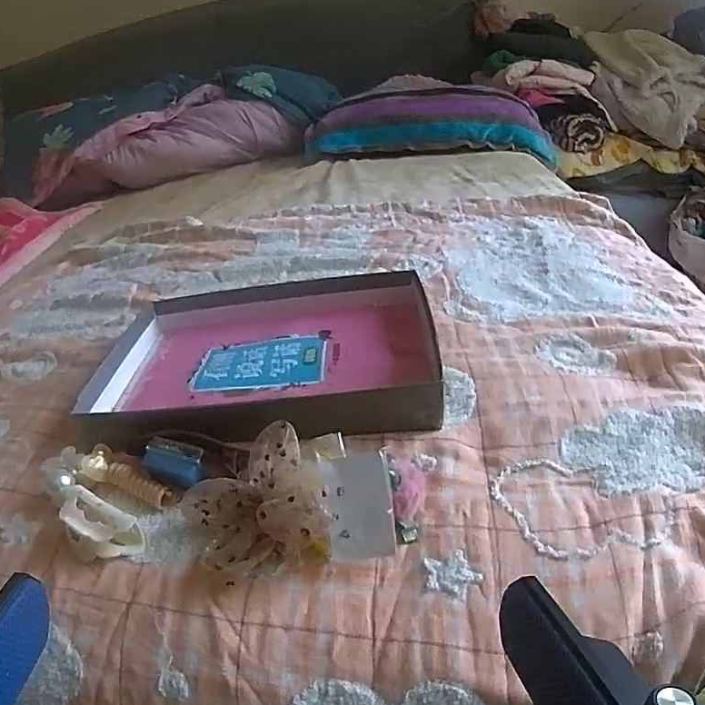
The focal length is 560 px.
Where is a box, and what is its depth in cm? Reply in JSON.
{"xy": [326, 353], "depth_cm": 51.6}
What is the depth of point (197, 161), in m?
1.431
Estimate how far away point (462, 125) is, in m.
1.175
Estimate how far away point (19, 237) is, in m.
1.123
